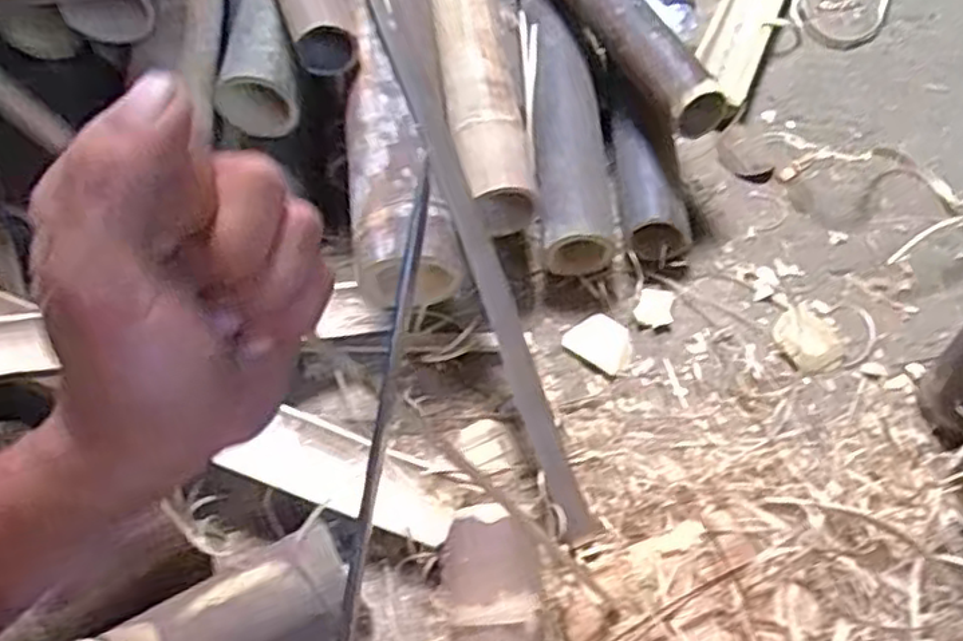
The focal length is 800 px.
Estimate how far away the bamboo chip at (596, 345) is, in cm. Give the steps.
Opposite edges: (565, 331), (626, 370)
Physical size ≈ 6.4 cm
Apparent size = √((626 - 565)² + (370 - 331)²) = 72 px
Distance from the camera = focal length · physical size / apparent size = 800 · 6.4 / 72 = 71.1 cm
